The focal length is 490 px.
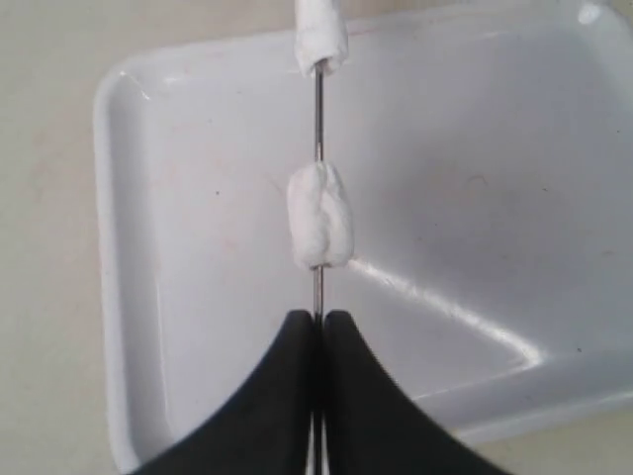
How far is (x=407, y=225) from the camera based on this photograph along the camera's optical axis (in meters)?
0.204

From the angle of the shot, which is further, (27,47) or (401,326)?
(27,47)

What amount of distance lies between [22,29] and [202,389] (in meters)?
0.194

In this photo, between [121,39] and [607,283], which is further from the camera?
[121,39]

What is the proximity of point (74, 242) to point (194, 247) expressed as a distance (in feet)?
0.159

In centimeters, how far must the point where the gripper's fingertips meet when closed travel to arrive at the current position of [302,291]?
7.2

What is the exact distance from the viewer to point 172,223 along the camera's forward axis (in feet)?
0.653

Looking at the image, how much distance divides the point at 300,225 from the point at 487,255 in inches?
4.67

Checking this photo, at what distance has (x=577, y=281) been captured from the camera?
7.80 inches

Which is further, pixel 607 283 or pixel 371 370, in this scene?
pixel 607 283

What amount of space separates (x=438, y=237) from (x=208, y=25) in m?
0.152

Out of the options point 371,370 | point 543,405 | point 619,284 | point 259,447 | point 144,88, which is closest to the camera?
point 259,447

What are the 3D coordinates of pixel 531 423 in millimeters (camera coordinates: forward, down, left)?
(171, 72, -75)

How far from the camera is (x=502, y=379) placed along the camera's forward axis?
0.600 ft

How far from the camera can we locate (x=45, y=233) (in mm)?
199

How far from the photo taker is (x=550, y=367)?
185 millimetres

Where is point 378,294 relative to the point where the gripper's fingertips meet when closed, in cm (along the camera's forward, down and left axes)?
(7.3, -0.1, -2.3)

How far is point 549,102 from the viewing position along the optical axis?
0.754 feet

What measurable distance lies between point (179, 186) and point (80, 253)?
0.153 feet

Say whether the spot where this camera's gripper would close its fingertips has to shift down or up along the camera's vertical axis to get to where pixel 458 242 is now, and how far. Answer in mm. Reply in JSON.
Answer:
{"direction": "up", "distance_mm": 21}

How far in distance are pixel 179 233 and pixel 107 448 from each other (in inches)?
3.16

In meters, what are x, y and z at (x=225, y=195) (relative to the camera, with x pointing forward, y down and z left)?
(0.204, -0.008, 0.038)

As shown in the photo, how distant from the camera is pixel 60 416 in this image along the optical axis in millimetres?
174

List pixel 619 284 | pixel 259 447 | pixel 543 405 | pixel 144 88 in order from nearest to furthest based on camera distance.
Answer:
pixel 259 447, pixel 543 405, pixel 619 284, pixel 144 88

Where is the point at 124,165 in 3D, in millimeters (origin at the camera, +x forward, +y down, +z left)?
(204, -21, 80)

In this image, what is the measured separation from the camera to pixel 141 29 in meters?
0.241

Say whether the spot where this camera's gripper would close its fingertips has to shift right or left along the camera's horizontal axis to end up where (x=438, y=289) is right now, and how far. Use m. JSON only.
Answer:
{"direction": "right", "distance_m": 0.048}
